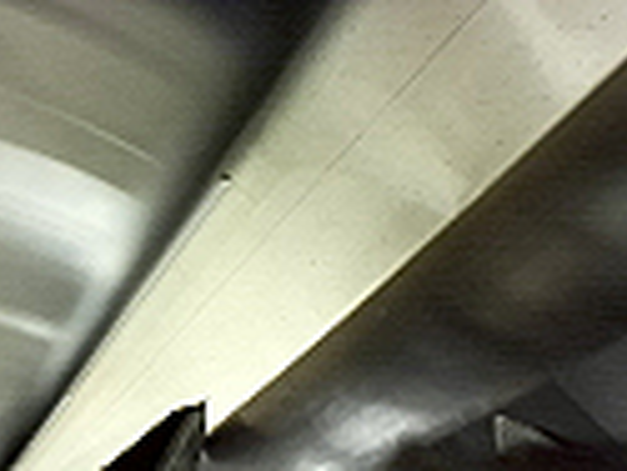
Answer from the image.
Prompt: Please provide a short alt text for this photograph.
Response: A pale beige strip runs diagonally between a blurred grey surface and a dark, glossy one.

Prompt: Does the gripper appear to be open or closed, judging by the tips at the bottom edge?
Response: It appears open

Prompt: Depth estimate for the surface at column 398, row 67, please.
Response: 75.4cm

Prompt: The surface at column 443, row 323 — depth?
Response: 19.7cm

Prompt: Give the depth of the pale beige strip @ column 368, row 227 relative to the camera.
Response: 83.1cm

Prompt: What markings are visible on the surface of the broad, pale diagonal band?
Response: Small dark specks and a thin line

